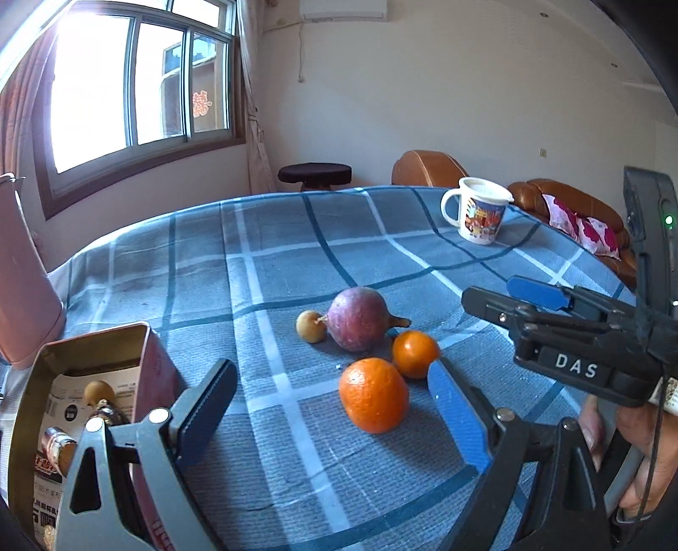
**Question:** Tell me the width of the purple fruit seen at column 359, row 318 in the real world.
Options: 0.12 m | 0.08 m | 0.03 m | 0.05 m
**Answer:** 0.05 m

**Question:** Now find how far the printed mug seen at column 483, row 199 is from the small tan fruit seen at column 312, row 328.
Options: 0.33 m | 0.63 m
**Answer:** 0.33 m

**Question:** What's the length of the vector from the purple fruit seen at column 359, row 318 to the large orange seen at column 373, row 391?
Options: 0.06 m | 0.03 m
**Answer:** 0.06 m

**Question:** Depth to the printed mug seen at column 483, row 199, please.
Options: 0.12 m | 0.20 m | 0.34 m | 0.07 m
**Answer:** 0.34 m

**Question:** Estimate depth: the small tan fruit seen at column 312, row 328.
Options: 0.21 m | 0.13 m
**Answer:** 0.21 m

